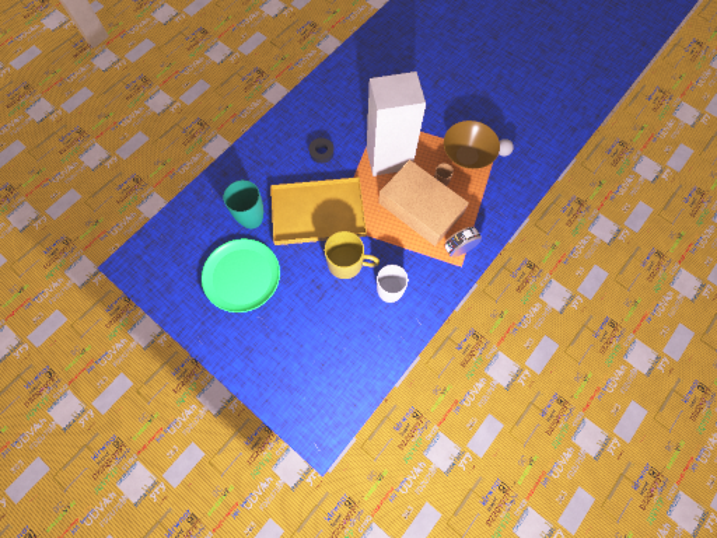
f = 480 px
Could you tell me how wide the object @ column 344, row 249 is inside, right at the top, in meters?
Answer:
0.08
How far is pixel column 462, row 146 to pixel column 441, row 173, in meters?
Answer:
0.10
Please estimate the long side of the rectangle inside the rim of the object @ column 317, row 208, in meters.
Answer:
0.22
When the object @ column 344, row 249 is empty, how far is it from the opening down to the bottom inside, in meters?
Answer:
0.08
